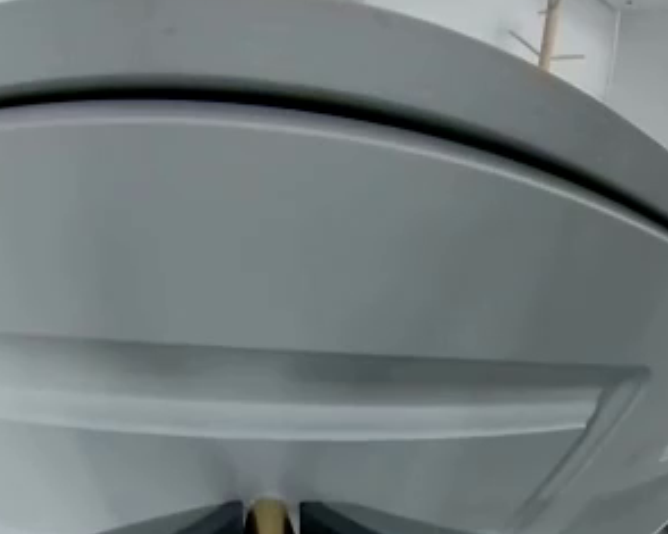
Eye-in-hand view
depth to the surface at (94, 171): 5.9 centimetres
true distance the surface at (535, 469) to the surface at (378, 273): 11.3 centimetres
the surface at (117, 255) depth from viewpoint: 6.7 centimetres
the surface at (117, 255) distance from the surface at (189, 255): 1.7 centimetres
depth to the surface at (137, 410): 8.1 centimetres
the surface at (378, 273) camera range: 8.3 centimetres
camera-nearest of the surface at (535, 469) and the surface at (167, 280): the surface at (167, 280)
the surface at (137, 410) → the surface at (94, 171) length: 6.6 centimetres
